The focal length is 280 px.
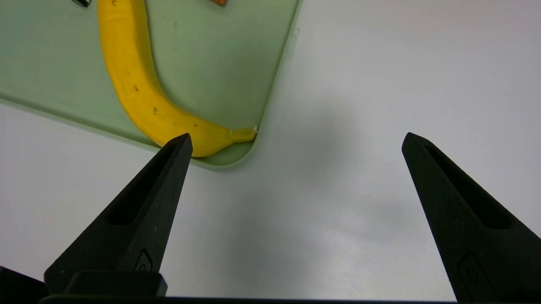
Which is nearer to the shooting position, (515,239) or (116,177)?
(515,239)

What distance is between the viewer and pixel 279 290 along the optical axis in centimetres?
22.4

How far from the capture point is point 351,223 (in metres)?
0.225

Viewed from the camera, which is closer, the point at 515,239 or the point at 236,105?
the point at 515,239

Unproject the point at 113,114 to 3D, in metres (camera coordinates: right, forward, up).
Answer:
(-0.145, 0.247, 0.036)

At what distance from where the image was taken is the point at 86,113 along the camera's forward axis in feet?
0.818

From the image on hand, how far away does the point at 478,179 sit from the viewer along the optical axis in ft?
0.721

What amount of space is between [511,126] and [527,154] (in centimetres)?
2.5

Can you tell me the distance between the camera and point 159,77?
0.809 ft

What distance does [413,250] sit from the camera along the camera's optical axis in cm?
21.9

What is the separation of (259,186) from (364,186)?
0.288 ft

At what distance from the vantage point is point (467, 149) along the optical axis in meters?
0.222

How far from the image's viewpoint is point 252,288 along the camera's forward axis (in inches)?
8.92

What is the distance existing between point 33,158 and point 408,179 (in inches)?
13.16

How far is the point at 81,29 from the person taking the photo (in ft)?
0.842

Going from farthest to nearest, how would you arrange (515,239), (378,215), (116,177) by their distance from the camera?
(116,177) > (378,215) > (515,239)

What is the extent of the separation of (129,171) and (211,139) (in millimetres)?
88

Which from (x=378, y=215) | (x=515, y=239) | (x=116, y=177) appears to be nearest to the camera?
(x=515, y=239)

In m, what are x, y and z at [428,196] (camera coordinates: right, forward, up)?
(0.053, 0.093, -0.015)

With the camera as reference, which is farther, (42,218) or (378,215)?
(42,218)

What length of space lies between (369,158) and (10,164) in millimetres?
325

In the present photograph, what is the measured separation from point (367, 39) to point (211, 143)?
0.160m

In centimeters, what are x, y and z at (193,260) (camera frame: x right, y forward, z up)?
(-6.7, 23.2, -9.1)
